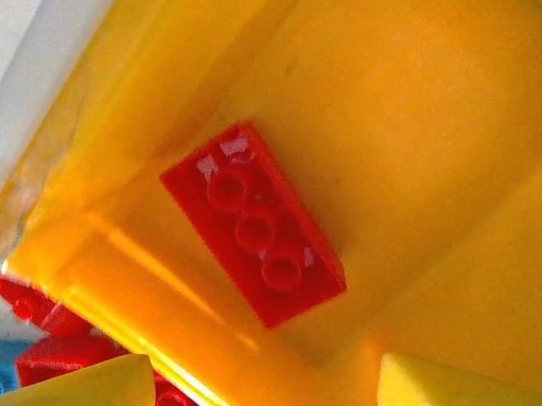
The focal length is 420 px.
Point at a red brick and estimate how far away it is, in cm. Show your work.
Location: (256, 235)
Edge pixels: (202, 148), (314, 305)
Size in the image = sqrt((314 - 202)^2 + (305 - 148)^2) = 193 px
Physical size: about 6.2 cm
Depth = focal length * physical size / size in the image = 420 * 6.2 / 193 = 13.5 cm
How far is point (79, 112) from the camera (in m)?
0.074
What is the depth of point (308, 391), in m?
0.156
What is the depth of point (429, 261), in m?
0.150
